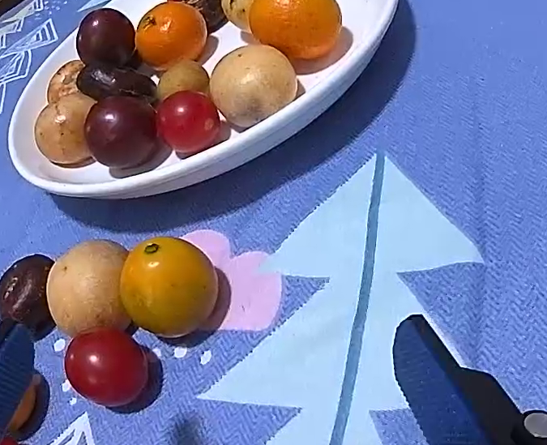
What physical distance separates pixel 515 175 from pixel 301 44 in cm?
11.9

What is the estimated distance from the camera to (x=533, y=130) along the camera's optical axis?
0.627 ft

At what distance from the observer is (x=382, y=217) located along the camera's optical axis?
194 mm

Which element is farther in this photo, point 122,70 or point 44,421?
point 122,70

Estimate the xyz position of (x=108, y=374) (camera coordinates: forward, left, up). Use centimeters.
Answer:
(16.5, 5.7, -5.5)

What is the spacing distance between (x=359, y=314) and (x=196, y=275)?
60mm

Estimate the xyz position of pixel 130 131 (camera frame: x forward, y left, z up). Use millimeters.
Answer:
(230, 68, 43)

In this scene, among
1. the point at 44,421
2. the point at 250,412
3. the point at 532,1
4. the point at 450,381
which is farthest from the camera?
the point at 532,1

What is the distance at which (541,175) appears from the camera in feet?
0.58

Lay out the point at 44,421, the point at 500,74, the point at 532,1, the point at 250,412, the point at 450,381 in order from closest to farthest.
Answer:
the point at 450,381
the point at 250,412
the point at 44,421
the point at 500,74
the point at 532,1

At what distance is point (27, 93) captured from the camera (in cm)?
30.9

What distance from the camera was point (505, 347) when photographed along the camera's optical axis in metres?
0.15

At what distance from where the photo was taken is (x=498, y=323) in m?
0.15

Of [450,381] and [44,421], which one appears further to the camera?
[44,421]

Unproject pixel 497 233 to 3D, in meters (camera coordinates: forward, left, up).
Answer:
(0.172, -0.083, -0.005)

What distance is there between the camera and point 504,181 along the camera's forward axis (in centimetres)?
18.3

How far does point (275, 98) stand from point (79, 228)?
0.415ft

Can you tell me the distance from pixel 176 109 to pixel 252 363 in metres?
0.12

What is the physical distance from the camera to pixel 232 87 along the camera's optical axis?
0.726 ft

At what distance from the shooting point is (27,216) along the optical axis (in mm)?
281

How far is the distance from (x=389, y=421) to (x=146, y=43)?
24.4 centimetres

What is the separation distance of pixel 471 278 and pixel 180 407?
114 mm

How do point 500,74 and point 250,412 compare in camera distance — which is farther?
point 500,74
